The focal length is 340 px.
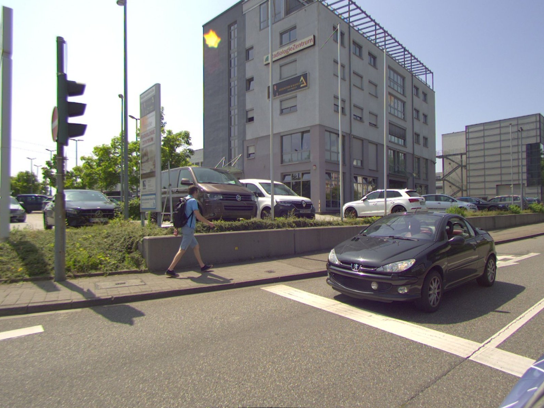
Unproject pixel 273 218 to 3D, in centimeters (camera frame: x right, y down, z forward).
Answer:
(5, 39, 958)

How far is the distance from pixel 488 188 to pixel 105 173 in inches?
2359

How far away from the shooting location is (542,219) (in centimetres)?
3058

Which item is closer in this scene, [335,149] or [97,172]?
[97,172]

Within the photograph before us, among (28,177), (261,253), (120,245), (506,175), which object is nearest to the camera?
(120,245)

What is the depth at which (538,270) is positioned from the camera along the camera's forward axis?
7.89 meters

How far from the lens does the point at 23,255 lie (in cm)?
629

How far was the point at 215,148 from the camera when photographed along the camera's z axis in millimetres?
35274

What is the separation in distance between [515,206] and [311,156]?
1660 centimetres

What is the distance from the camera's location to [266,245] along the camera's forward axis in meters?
8.75

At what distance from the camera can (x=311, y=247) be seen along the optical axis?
9795 millimetres

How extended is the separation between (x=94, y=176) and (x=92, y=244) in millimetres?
21718

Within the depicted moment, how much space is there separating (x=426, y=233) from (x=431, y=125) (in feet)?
144

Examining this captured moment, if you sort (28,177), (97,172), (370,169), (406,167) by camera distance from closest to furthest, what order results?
(97,172) → (370,169) → (406,167) → (28,177)

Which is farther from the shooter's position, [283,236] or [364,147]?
[364,147]

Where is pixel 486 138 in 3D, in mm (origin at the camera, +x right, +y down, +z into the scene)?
(37352, -10936, 58749)

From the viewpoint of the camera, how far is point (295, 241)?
372 inches

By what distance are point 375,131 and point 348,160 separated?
6.14m

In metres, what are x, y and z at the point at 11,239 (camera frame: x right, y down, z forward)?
(-6.32, 0.83, 8.18)

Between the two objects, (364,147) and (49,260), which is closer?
(49,260)

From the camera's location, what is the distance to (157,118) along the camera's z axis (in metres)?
7.86

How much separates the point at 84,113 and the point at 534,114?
66.9 meters

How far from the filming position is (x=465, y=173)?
65.0 metres
